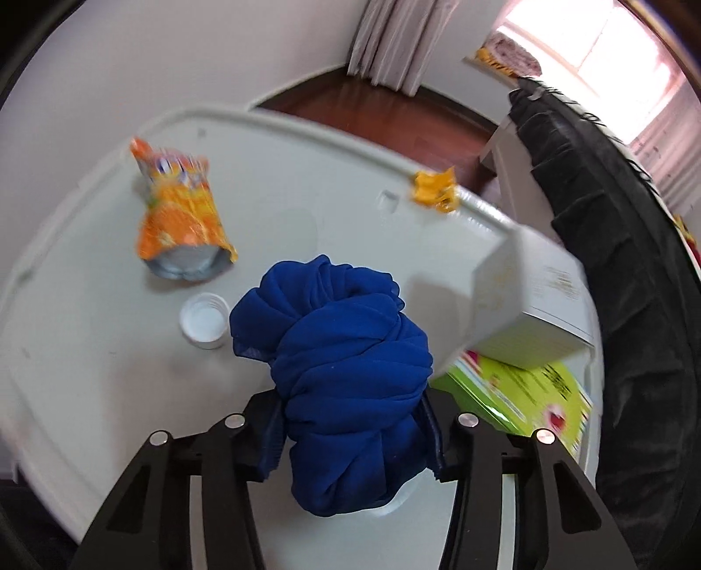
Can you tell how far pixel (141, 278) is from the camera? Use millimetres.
Roughly 147 millimetres from the viewpoint.
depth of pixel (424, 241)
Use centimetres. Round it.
It's 22 centimetres away.
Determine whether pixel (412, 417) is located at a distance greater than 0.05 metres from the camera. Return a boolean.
True
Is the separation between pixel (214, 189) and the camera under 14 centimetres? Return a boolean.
False
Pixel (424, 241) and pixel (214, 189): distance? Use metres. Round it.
It's about 0.19 metres.
